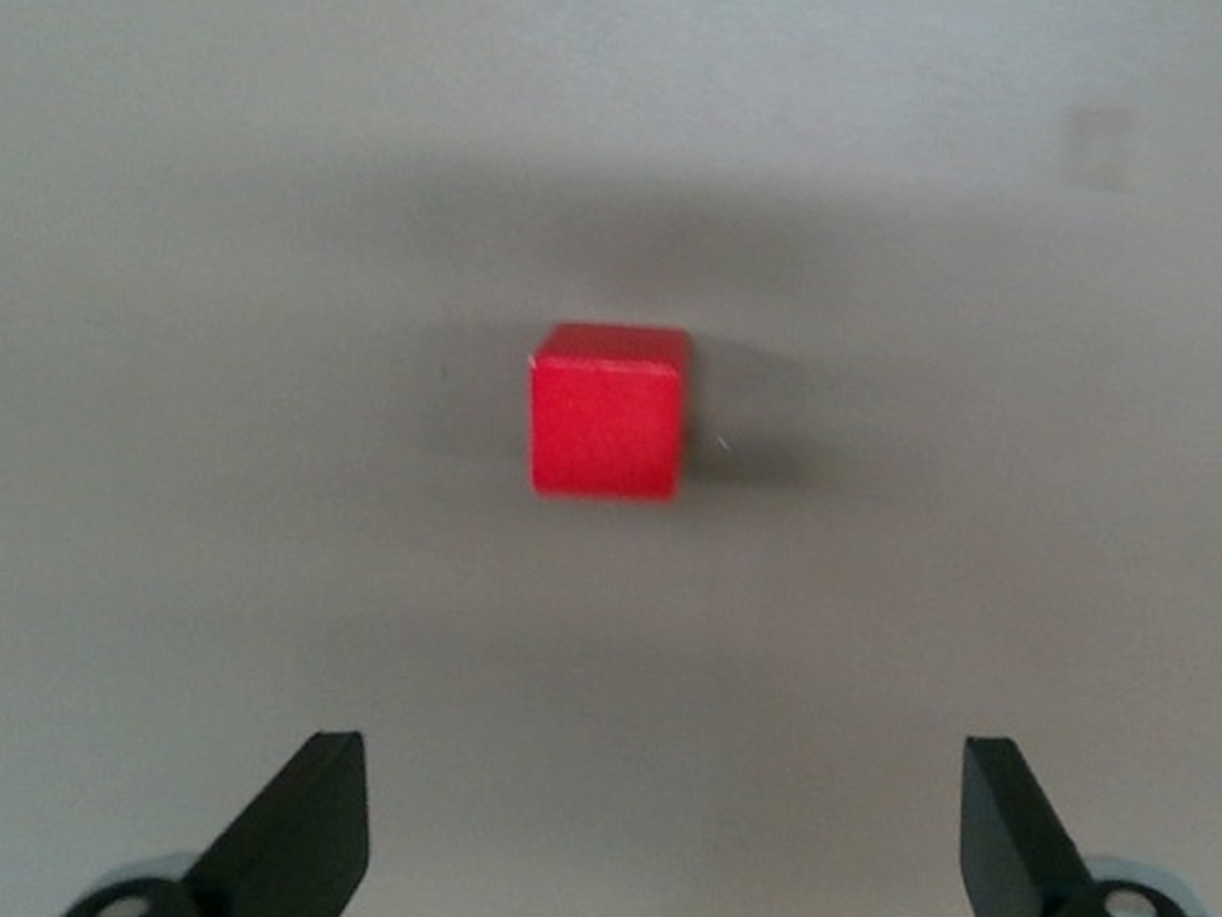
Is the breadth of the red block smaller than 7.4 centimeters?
yes
